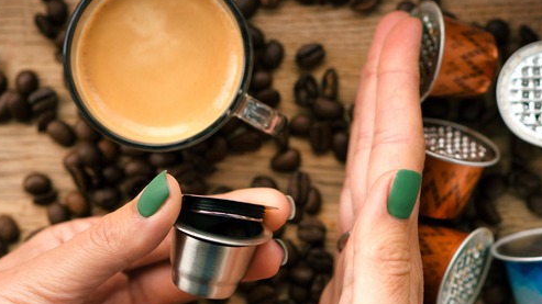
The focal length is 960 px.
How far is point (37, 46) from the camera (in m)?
0.356
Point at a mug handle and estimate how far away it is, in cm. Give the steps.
Position in the image: (260, 115)
Edges: (238, 104), (284, 127)
Size in pixels = √((284 - 238)² + (127 - 104)²) = 51 px
Real size ≈ 1.7 cm
Depth = focal length × real size / size in pixels = 960 × 1.7 / 51 = 32.0 cm
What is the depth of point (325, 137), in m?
0.350
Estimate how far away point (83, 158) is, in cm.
34.9
